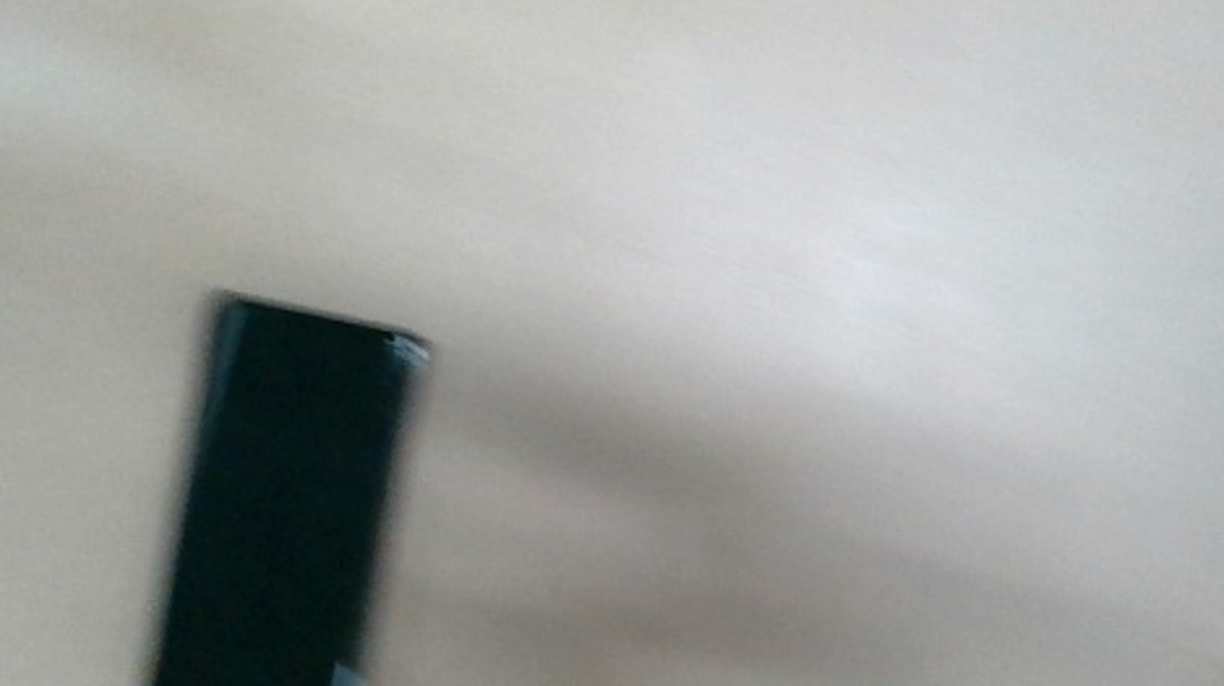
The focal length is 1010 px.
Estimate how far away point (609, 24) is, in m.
0.325
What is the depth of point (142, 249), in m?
0.337
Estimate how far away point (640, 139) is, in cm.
32.7
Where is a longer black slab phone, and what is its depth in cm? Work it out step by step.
Location: (259, 682)
Opposite edges: (184, 519), (376, 555)
Size in the image = √((376 - 184)² + (555 - 519)²) = 195 px
Actual size ≈ 6.7 cm
Depth = focal length × actual size / size in the image = 1010 × 6.7 / 195 = 34.7 cm
